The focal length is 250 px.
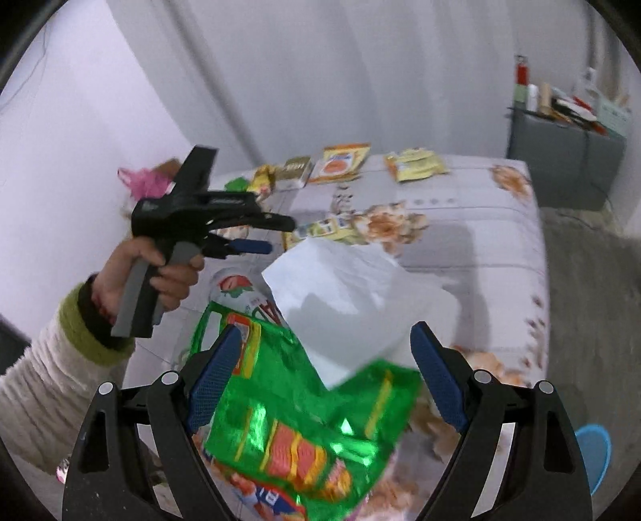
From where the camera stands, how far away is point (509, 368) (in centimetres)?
15.3

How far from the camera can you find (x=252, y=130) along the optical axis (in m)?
1.095

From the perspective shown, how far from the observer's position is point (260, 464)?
16.4 centimetres

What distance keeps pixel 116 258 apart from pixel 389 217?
30.5 cm

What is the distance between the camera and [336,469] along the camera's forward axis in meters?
0.145

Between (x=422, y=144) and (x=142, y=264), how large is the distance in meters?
1.043

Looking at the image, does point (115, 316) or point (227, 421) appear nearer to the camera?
point (115, 316)

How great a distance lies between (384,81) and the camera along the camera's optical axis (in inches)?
28.60

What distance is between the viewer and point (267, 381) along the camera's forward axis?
0.631 feet

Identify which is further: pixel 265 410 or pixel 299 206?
pixel 299 206

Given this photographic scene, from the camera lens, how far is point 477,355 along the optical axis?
0.171 m

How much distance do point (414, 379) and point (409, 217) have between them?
204mm

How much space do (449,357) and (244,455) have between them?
0.203 m

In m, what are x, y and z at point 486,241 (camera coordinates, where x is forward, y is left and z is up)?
(0.235, -0.182, 0.027)

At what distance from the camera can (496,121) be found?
2.185 ft

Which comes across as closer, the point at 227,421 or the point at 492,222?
the point at 227,421

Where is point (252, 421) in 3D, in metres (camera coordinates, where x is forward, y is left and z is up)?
(0.182, 0.064, -0.138)

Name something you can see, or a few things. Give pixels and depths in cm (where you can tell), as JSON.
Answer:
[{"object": "green foil wrapper", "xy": [297, 405], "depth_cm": 17.7}, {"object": "white bag", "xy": [361, 305]}, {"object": "strawberry-print pack", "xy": [236, 289], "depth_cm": 23.4}, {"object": "grey cabinet", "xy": [561, 160]}, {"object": "blue tub", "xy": [593, 453]}]
